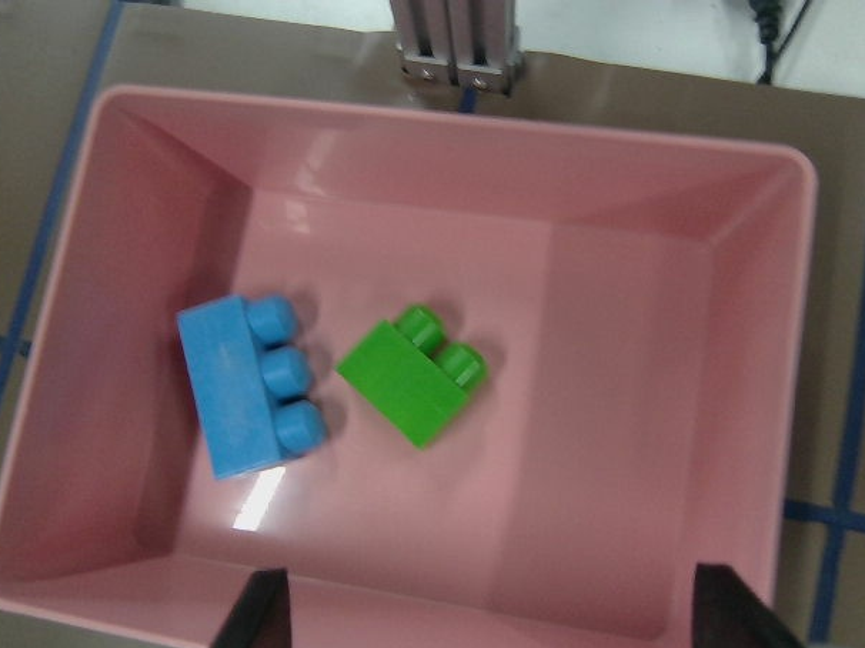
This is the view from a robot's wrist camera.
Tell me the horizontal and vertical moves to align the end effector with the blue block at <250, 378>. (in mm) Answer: 113mm left / 16mm up.
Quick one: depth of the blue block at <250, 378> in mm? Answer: 357mm.
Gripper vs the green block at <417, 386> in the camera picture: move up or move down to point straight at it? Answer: Up.
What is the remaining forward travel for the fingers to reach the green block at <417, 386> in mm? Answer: 189mm.
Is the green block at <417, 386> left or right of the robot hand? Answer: Left.
